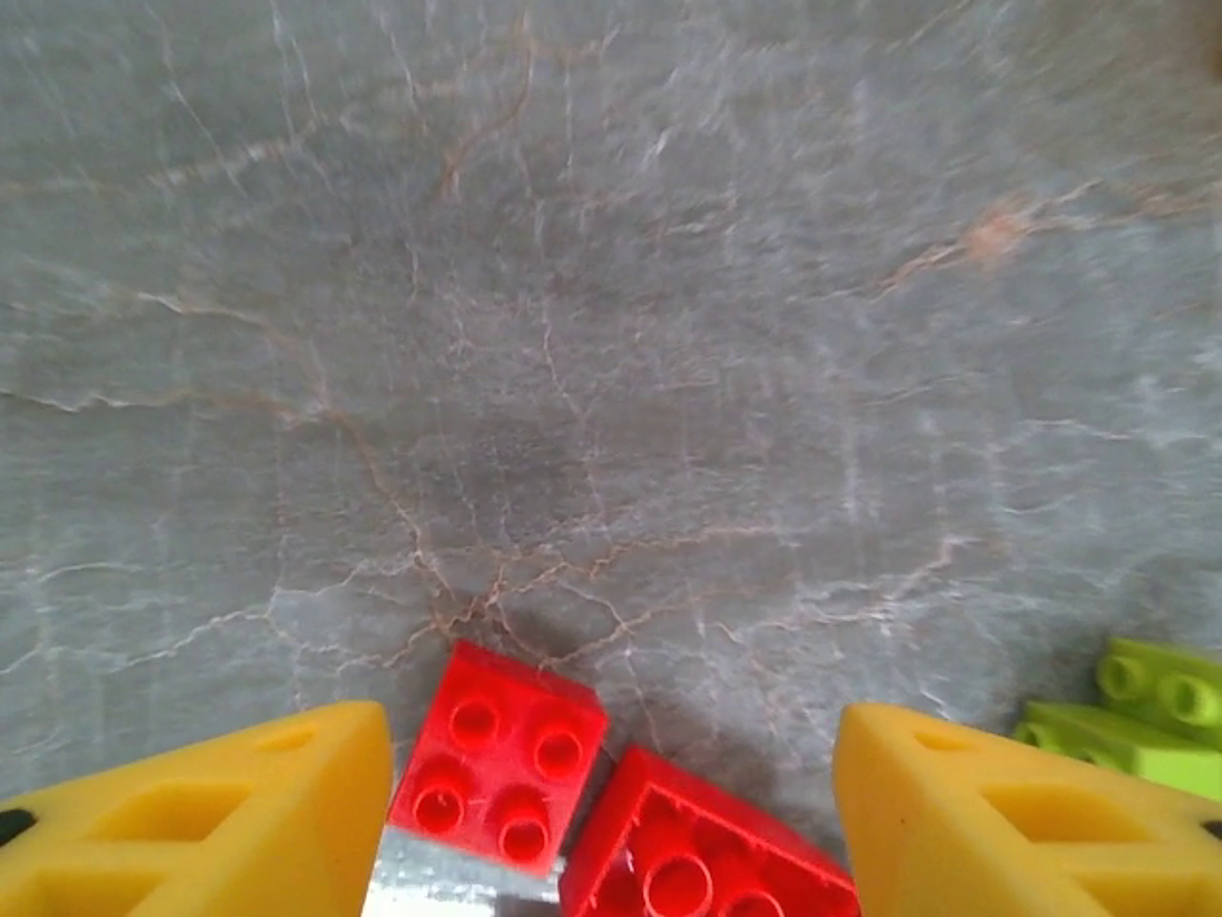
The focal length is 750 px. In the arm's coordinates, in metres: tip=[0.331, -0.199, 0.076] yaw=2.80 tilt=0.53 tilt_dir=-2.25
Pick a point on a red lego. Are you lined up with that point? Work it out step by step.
Red lego: pixel (506, 744)
Where the gripper would land: (555, 642)
Error right in the image ≈ -0.011 m
Error up in the image ≈ -0.014 m
Image right, in the arm's axes = (cos(yaw), sin(yaw)) = (cos(2.80), sin(2.80)) = (-0.942, 0.335)
Image up, in the arm's axes = (-sin(yaw), cos(yaw)) = (-0.335, -0.942)
Move = error right × image right + error up × image up = -0.011 × (-0.942, 0.335) + (-0.014) × (-0.335, -0.942) = (0.015, 0.010) m
Target = tip + move = (0.331, -0.199) + (0.015, 0.010) = (0.346, -0.189) m
Length of the move = √(0.015² + 0.010²) = 0.018 m
Lined up (within 0.02 m)? 0.018 < 0.02, so yes
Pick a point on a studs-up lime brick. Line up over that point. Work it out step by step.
Studs-up lime brick: pixel (1159, 686)
Where the gripper would land: (555, 642)
Error right in the image ≈ 0.124 m
Error up in the image ≈ -0.012 m
Image right, in the arm's axes = (cos(yaw), sin(yaw)) = (cos(2.80), sin(2.80)) = (-0.942, 0.335)
Image up, in the arm's axes = (-sin(yaw), cos(yaw)) = (-0.335, -0.942)
Move = error right × image right + error up × image up = 0.124 × (-0.942, 0.335) + (-0.012) × (-0.335, -0.942) = (-0.113, 0.053) m
Target = tip + move = (0.331, -0.199) + (-0.113, 0.053) = (0.218, -0.146) m
Length of the move = √((-0.113)² + 0.053²) = 0.125 m
Lined up to begin with (within 0.02 m)? 0.125 ≥ 0.02, so no
